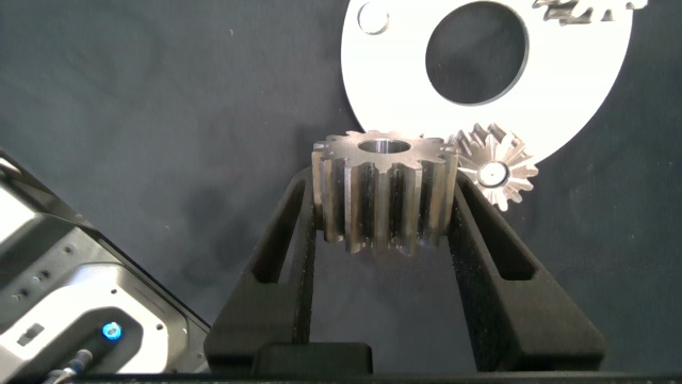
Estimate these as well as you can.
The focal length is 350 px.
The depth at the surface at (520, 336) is 6.3 cm.
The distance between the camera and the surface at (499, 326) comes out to 7.1 cm.
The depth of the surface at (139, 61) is 20.6 cm.
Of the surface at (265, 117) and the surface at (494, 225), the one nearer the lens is the surface at (494, 225).
